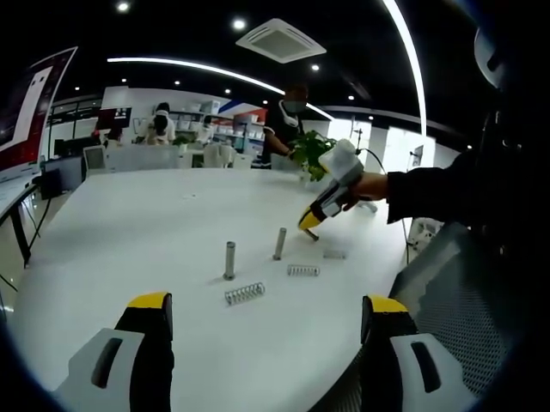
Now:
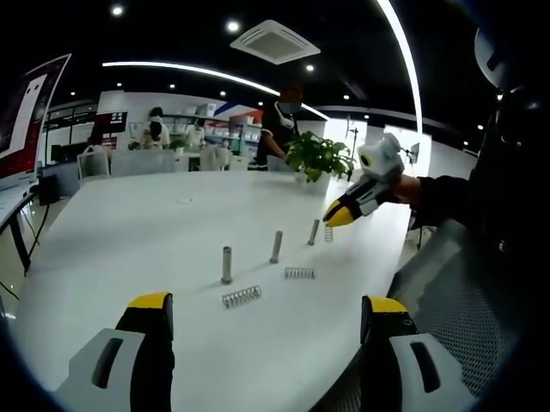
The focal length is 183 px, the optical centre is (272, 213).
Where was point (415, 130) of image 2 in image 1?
[419, 132]
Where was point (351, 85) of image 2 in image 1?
[356, 85]
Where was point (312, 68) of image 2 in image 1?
[317, 67]
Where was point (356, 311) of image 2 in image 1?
[357, 310]
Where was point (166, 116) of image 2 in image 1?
[170, 112]
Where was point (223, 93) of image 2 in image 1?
[227, 91]
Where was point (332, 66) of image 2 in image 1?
[337, 66]
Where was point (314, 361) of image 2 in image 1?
[316, 359]
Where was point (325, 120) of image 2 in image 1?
[329, 120]
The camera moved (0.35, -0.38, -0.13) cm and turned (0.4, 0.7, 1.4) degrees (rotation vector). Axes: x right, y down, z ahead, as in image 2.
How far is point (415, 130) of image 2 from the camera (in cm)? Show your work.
In image 1: (419, 132)
Lens distortion: too large to triangulate
Depth ≈ 348.7 cm
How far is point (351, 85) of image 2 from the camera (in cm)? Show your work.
In image 1: (356, 85)
Lens distortion: too large to triangulate
Depth ≈ 340.4 cm
